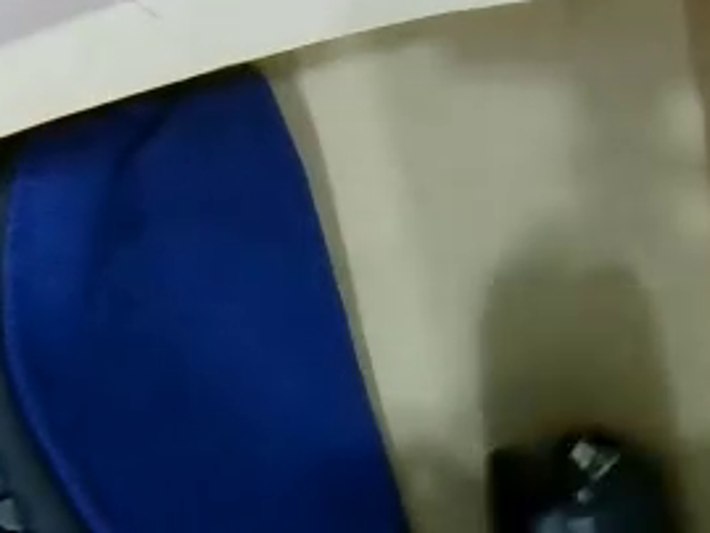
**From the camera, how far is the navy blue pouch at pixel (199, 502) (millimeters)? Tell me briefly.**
The navy blue pouch at pixel (199, 502) sits about 168 millimeters away.

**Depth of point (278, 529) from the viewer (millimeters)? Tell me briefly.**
The camera is 190 millimeters from point (278, 529).

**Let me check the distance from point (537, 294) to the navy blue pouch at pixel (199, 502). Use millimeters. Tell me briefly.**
The distance is about 101 millimeters.

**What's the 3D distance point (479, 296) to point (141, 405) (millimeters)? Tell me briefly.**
Straight line: 100 millimeters.

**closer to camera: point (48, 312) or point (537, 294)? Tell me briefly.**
That's point (48, 312).

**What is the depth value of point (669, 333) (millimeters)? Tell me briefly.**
Approximately 227 millimeters.

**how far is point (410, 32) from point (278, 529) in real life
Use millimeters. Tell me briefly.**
Roughly 114 millimeters.

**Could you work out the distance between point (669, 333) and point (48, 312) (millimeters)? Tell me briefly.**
Roughly 150 millimeters.

